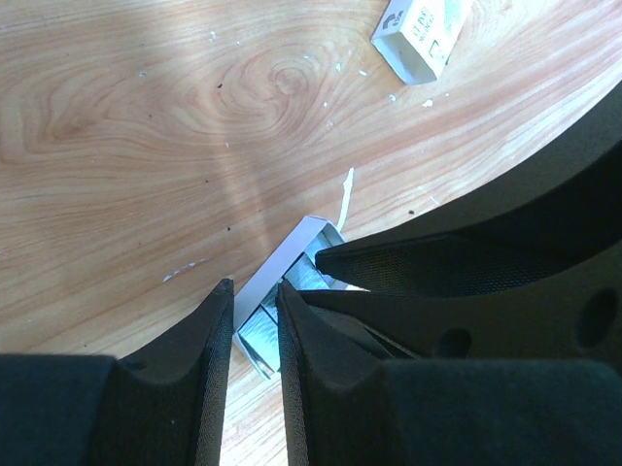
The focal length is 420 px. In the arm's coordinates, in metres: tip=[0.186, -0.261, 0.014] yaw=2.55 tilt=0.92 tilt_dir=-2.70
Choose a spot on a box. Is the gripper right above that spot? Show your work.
Box: at (421, 23)
Where the gripper would land: (253, 289)
Error right in the picture ≈ 0.070 m
Error up in the picture ≈ 0.101 m
Picture right, in the arm's axes = (cos(yaw), sin(yaw)) = (cos(2.55), sin(2.55)) = (-0.830, 0.558)
Picture up, in the arm's axes = (-sin(yaw), cos(yaw)) = (-0.558, -0.830)
Move = error right * picture right + error up * picture up = 0.070 * (-0.830, 0.558) + 0.101 * (-0.558, -0.830) = (-0.114, -0.045) m
Goal = tip + move = (0.186, -0.261) + (-0.114, -0.045) = (0.072, -0.306) m
Length of the move = sqrt((-0.114)^2 + (-0.045)^2) = 0.123 m
Lined up (within 0.02 m)? 0.123 >= 0.02, so no
